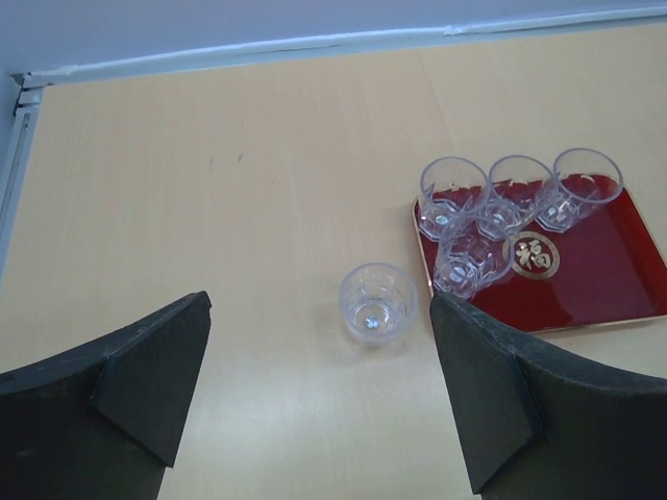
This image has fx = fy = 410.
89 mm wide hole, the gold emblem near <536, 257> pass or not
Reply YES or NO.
YES
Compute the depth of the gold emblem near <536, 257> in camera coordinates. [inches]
The depth is 16.5 in.
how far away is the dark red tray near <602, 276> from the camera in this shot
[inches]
Maybe 16.1 in.
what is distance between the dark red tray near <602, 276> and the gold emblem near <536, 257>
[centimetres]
Just about 6.7 cm.
